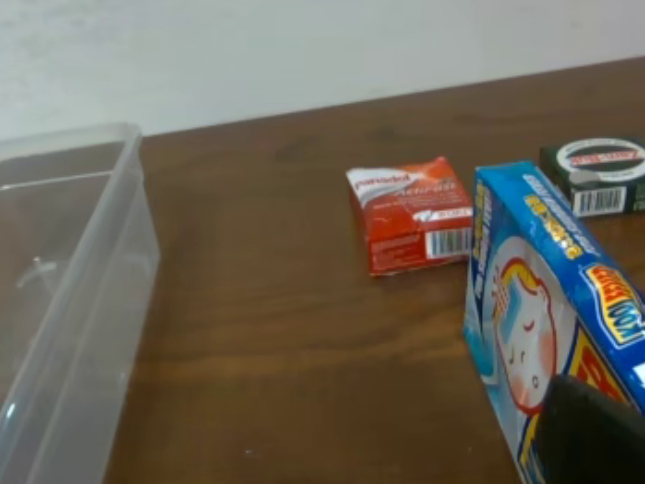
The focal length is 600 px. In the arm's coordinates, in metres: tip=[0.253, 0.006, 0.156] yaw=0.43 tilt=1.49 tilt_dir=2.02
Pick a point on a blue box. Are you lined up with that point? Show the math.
Blue box: at (560, 320)
Going straight down, the gripper lands: below the image
Offset right in the image: about 0.091 m
Offset up in the image: about 0.091 m
Image right, in the arm's axes = (cos(yaw), sin(yaw)) = (cos(0.43), sin(0.43)) = (0.909, 0.417)
Image up, in the arm's axes = (-sin(yaw), cos(yaw)) = (-0.417, 0.909)
Move = offset right * image right + offset up * image up = 0.091 * (0.909, 0.417) + 0.091 * (-0.417, 0.909) = (0.045, 0.121) m
New position = tip + move = (0.253, 0.006) + (0.045, 0.121) = (0.298, 0.127) m
Length of the move = sqrt(0.045^2 + 0.121^2) = 0.129 m
Lined up (within 0.02 m)? 0.129 >= 0.02, so no
